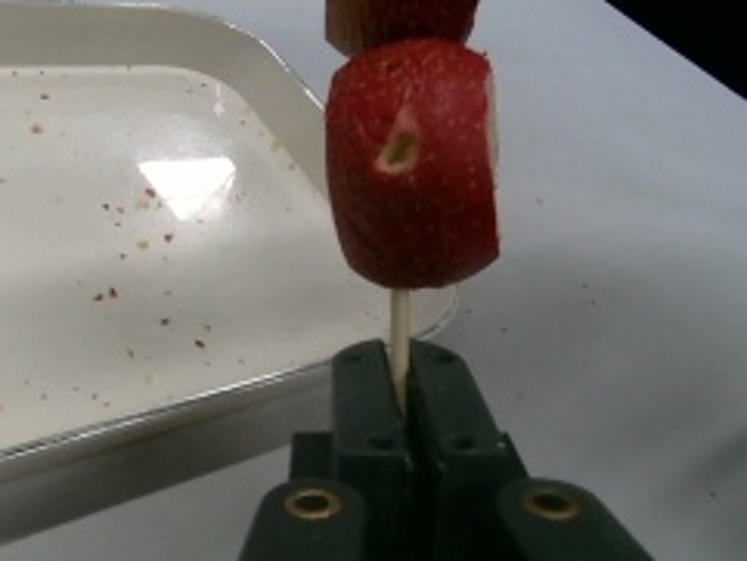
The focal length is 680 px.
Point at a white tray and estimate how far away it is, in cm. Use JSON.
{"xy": [13, 271], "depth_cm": 14.8}
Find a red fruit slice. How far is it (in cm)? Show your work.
Location: (410, 131)
Endpoints: (406, 41), (415, 286)
Size in pixels = √((415 − 406)² + (286 − 41)²) = 245 px
Actual size ≈ 2.9 cm
Distance from the camera = focal length × actual size ÷ size in pixels = 680 × 2.9 ÷ 245 = 8.0 cm
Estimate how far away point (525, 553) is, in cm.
6.1
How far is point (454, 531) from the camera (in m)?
0.074
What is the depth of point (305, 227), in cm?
19.0
